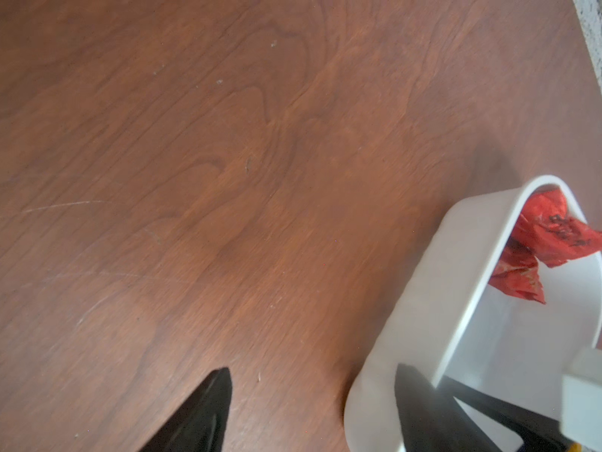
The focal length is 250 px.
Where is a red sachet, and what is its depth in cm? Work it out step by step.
Pixel: (514, 277)
Endpoints: (515, 296), (533, 255)
Size in pixels = √((533 − 515)² + (296 − 255)²) = 45 px
Physical size ≈ 3.8 cm
Depth = focal length × physical size ÷ size in pixels = 250 × 3.8 ÷ 45 = 21.1 cm
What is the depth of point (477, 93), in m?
0.24
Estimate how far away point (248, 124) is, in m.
0.15
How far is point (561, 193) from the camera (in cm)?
19.1
